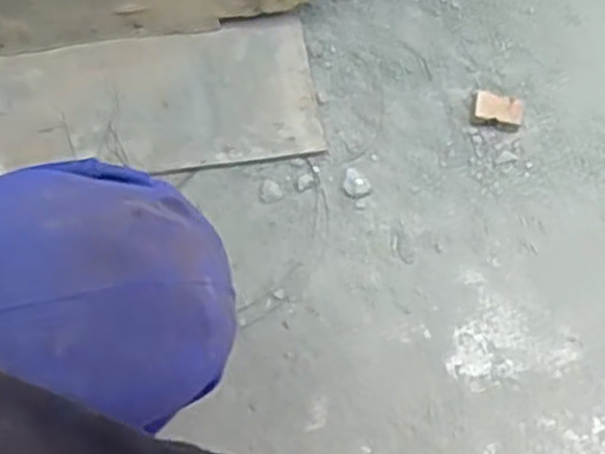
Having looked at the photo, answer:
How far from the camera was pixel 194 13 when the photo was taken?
85.2 centimetres

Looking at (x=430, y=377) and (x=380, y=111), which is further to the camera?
(x=380, y=111)

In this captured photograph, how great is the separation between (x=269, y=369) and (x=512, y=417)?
0.223m

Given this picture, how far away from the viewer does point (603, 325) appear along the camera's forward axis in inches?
30.61

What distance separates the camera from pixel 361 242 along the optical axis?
2.669 feet

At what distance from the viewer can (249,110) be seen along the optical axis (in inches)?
33.42

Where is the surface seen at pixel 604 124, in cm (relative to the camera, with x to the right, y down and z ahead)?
(32.6, -11.0, 87.2)

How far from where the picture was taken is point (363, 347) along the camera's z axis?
77.4cm

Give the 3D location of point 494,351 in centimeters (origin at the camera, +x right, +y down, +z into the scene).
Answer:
(18.0, 11.6, 77.2)

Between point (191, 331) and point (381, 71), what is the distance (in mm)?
576

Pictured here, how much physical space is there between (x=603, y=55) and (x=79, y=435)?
0.818 meters

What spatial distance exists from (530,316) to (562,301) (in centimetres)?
3.6

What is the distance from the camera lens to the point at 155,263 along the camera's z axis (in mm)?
382

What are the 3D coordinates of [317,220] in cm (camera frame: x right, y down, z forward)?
(1.5, -0.6, 82.1)

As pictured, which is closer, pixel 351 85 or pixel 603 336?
pixel 603 336

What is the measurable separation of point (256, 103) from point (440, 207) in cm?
21.6

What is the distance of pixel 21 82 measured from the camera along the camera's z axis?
0.859 metres

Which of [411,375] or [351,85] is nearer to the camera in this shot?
[411,375]

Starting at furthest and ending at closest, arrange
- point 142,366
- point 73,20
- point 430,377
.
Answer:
point 73,20, point 430,377, point 142,366

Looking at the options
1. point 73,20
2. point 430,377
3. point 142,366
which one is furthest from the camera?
point 73,20

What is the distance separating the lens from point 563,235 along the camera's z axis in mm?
817

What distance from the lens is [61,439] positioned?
0.782ft

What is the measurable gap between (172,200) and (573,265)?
0.510 meters
